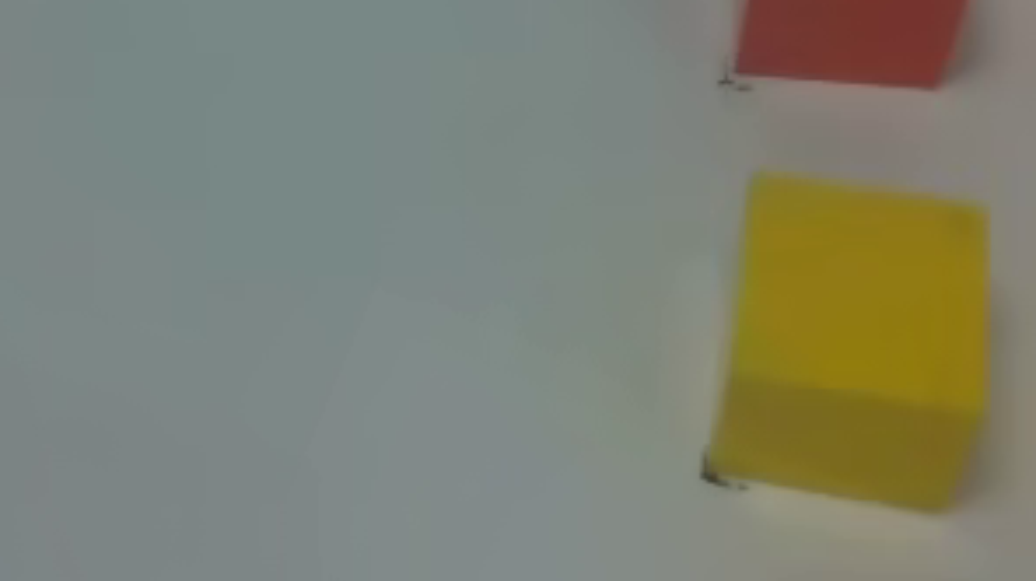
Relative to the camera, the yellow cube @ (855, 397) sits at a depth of 0.350 m.
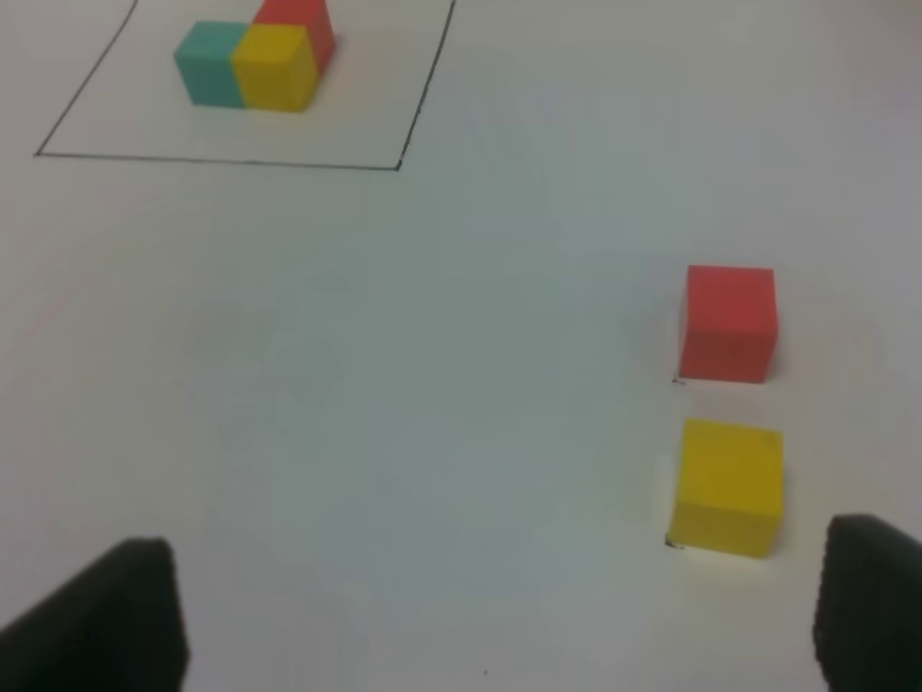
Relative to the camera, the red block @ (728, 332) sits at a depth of 0.404 m.
